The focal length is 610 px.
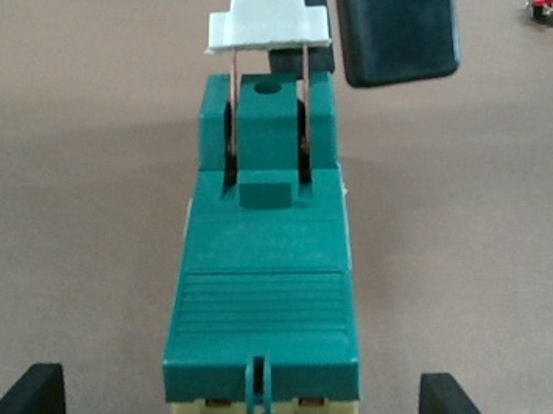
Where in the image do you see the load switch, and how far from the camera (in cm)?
(260, 291), 14.8 cm

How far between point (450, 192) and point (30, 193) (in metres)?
0.158

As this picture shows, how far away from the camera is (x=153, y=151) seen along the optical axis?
249mm

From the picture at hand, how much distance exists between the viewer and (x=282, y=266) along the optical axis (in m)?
0.154

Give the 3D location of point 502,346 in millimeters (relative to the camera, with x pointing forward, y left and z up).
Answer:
(167, -62, -38)

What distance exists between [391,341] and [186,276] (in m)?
0.061

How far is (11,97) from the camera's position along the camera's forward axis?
0.291m

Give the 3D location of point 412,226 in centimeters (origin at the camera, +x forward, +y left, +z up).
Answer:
(20.8, -4.7, -0.6)

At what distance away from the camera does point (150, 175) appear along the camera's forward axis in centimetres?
23.6

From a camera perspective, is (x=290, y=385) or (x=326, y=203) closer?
(x=290, y=385)

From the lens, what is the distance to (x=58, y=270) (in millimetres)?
197

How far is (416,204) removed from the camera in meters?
0.217

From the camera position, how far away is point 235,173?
0.607 ft

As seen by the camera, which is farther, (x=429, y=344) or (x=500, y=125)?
(x=500, y=125)

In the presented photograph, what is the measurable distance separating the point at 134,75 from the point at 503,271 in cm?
20.3

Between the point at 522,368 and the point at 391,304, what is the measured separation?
39 mm

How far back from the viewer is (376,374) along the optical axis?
162 mm

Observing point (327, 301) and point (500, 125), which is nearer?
point (327, 301)
